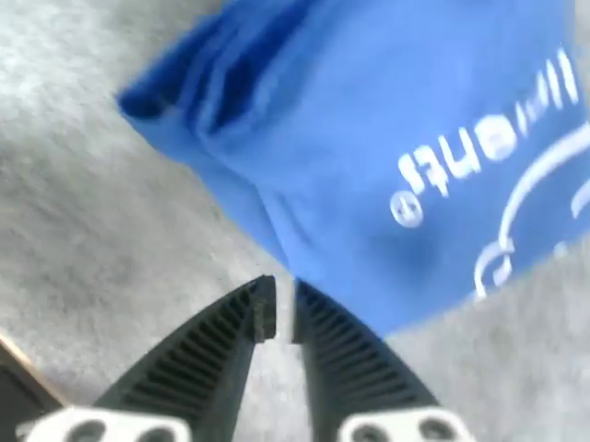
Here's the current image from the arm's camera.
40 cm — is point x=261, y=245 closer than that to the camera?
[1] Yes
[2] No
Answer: 1
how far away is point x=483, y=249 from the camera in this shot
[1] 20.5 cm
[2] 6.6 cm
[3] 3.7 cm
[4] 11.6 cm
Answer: 1
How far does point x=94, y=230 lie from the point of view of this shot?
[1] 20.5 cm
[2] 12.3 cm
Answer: 1
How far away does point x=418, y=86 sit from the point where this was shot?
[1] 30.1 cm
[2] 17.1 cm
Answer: 2
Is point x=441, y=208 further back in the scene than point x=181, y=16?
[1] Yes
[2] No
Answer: 1
